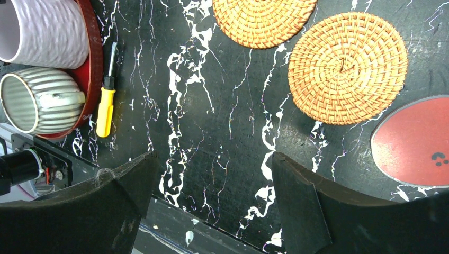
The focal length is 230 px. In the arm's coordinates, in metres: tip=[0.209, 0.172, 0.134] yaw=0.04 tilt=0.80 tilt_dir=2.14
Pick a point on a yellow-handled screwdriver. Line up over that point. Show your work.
Yellow-handled screwdriver: at (108, 91)
Going straight down, the gripper lands at: (266, 125)
Gap right in the image ≈ -0.230 m
Gap up in the image ≈ 0.035 m
Image right, in the arm's axes = (cos(yaw), sin(yaw)) = (cos(0.04), sin(0.04)) = (0.999, 0.040)
Image up, in the arm's axes = (-sin(yaw), cos(yaw)) = (-0.040, 0.999)
Move = gap right × image right + gap up × image up = -0.230 × (0.999, 0.040) + 0.035 × (-0.040, 0.999) = (-0.231, 0.026) m
Goal = tip + move = (0.209, 0.172) + (-0.231, 0.026) = (-0.022, 0.198) m
Distance to move = √((-0.231)² + 0.026²) = 0.232 m
Lined up before moving (within 0.02 m)? 0.232 ≥ 0.02, so no
